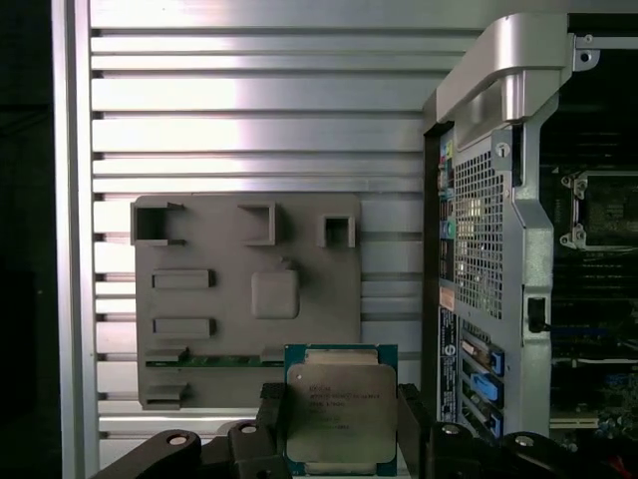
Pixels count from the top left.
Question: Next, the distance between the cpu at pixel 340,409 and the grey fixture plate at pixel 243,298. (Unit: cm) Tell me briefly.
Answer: ~24.6 centimetres

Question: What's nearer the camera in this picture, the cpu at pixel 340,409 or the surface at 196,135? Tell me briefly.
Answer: Should be the cpu at pixel 340,409.

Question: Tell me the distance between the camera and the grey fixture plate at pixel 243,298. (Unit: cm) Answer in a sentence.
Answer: It's 38.4 centimetres away.

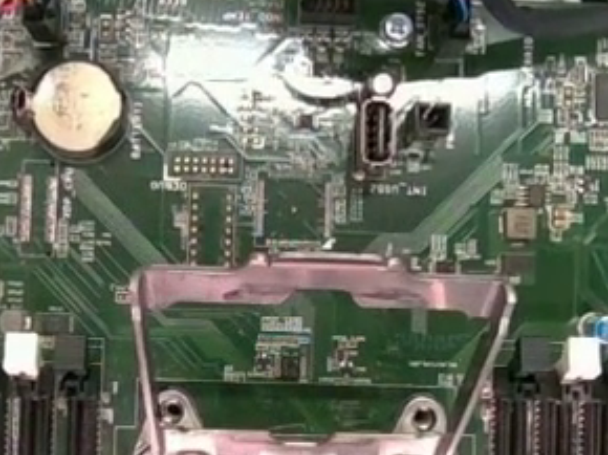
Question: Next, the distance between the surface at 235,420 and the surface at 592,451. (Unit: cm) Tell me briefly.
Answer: ~7.9 centimetres

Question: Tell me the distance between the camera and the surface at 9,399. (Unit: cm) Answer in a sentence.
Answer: It's 17.4 centimetres away.

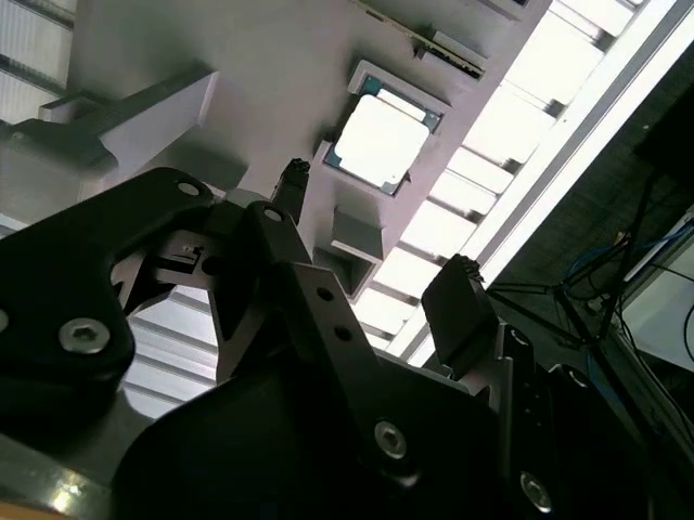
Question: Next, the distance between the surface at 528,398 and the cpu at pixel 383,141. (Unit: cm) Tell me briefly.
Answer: ~17.8 centimetres

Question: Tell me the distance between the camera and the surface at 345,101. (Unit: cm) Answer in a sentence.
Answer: It's 24.3 centimetres away.

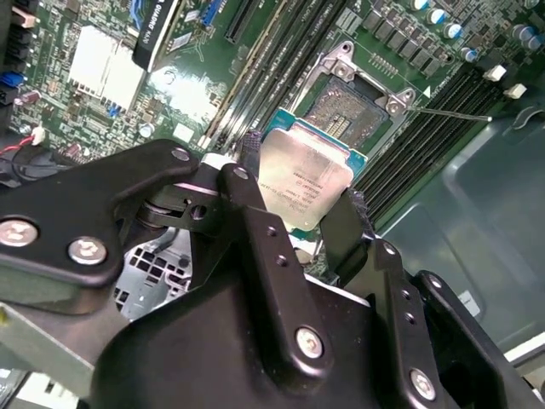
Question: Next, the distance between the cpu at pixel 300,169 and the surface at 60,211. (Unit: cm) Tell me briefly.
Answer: ~9.6 centimetres

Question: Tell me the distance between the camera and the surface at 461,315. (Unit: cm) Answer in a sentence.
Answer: It's 9.9 centimetres away.

